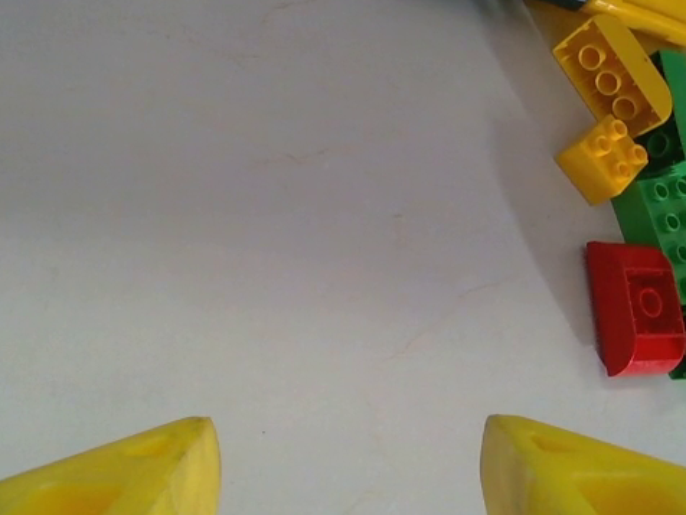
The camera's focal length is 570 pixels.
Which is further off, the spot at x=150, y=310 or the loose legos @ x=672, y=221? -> the loose legos @ x=672, y=221
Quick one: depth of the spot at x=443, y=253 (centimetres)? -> approximately 25 centimetres
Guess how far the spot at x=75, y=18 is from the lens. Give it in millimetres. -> approximately 217 millimetres
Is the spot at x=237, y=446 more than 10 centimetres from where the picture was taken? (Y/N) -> Y
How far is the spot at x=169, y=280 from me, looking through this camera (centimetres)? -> approximately 21 centimetres
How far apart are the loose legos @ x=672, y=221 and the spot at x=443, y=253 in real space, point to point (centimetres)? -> approximately 12 centimetres
